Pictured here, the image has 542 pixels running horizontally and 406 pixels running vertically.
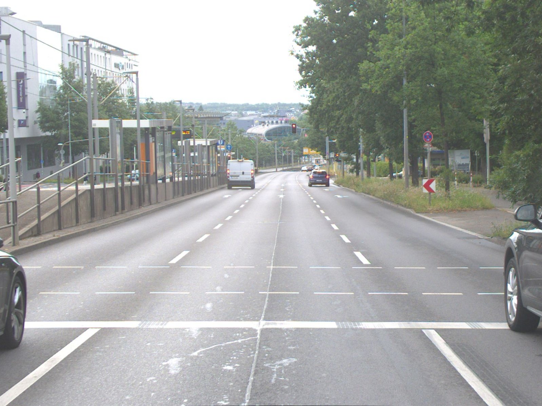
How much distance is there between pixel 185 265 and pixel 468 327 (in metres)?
8.10

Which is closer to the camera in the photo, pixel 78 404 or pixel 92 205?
pixel 78 404

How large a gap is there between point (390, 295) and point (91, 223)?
17397 mm

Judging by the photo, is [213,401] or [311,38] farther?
[311,38]

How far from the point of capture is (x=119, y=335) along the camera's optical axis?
11.1 metres

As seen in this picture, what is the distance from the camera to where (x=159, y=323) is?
39.2 feet

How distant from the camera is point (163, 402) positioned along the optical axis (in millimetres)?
7878

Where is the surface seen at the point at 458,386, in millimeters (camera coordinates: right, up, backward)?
(1379, -1339, -8525)

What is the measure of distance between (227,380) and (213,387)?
369mm

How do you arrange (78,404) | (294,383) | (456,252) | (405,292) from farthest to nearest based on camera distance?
(456,252)
(405,292)
(294,383)
(78,404)

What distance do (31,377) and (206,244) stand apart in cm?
1578

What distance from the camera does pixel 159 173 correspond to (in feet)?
155

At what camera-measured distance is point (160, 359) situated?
966 centimetres

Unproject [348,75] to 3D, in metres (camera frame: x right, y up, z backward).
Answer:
(3.87, 6.29, -57.74)

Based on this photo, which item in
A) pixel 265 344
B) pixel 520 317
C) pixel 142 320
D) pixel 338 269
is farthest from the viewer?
pixel 338 269

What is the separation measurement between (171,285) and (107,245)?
335 inches

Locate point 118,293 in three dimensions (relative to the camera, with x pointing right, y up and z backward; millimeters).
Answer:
(-1962, -1152, -14963)

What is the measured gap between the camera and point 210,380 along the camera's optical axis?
8.67 m

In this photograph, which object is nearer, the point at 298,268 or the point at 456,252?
the point at 298,268

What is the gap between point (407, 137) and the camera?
55.3 meters

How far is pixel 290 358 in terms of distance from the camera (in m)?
9.84

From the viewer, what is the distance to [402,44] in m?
45.0

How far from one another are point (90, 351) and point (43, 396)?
6.26 feet
